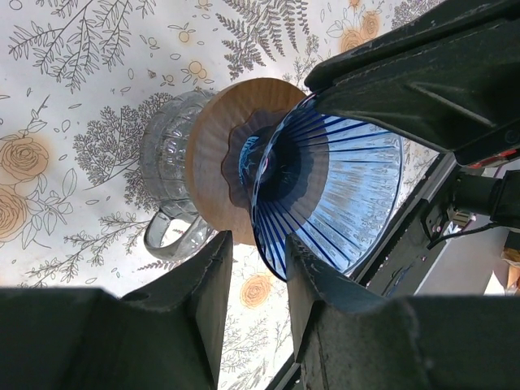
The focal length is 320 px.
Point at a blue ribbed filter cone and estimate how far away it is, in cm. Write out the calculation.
Position in the image: (320, 175)
Opposite edges: (240, 158), (384, 228)
Size in the image = sqrt((384 - 240)^2 + (228 - 158)^2) = 160 px
Actual size: about 9.1 cm
Distance = focal length * actual size / size in the image = 320 * 9.1 / 160 = 18.2 cm
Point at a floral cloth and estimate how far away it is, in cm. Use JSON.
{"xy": [89, 68], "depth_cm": 22.0}
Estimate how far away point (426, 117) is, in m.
0.143
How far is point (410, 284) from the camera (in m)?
0.521
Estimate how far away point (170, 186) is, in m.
0.233
